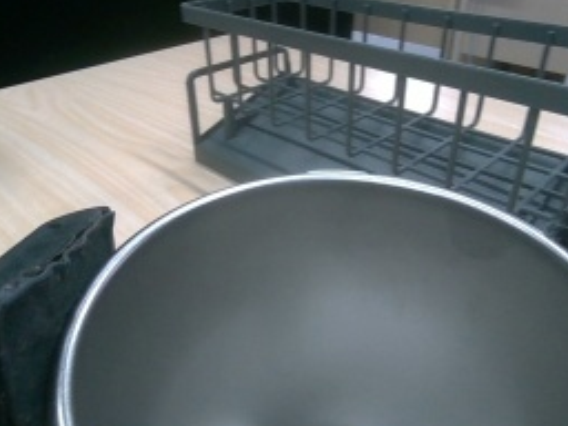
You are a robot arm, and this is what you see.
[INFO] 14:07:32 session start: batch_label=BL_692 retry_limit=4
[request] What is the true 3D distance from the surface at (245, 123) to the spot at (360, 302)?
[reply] 25.0cm
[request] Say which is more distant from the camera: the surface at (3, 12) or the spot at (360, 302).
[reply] the surface at (3, 12)
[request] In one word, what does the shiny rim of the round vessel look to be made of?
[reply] Metal
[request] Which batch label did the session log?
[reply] BL_692
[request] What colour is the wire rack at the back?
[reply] dark grey
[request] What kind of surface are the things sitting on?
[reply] a light wood-grain tabletop
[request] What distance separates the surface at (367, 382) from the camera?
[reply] 10.2cm
